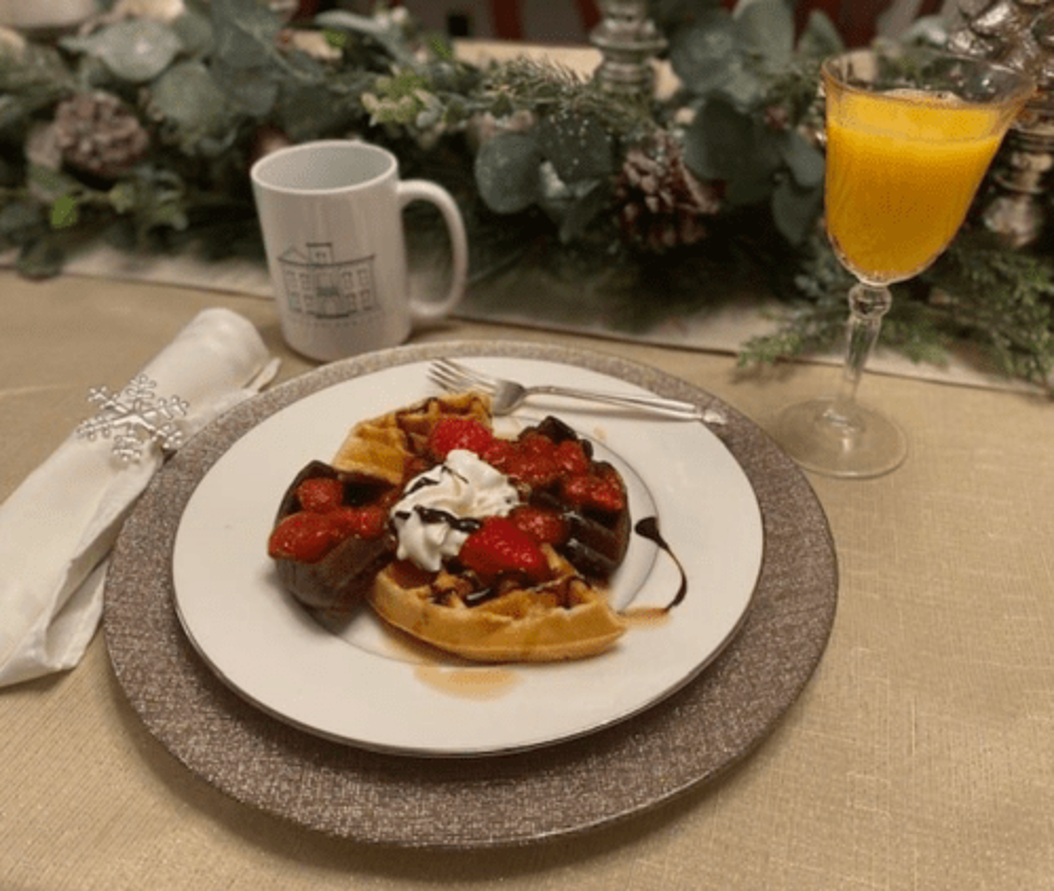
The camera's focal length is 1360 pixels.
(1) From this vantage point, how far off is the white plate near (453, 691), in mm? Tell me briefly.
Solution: Approximately 554 mm.
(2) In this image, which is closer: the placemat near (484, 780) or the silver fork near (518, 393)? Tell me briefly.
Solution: The placemat is closer.
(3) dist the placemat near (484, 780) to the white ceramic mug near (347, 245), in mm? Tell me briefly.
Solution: The distance is about 357 mm.
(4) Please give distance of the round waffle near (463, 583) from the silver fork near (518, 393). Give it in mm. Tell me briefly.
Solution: approx 151 mm
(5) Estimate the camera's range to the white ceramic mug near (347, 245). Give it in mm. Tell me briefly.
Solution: The camera is 778 mm from the white ceramic mug near (347, 245).
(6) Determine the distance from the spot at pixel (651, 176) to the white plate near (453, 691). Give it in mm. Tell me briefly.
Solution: Best guess: 384 mm.
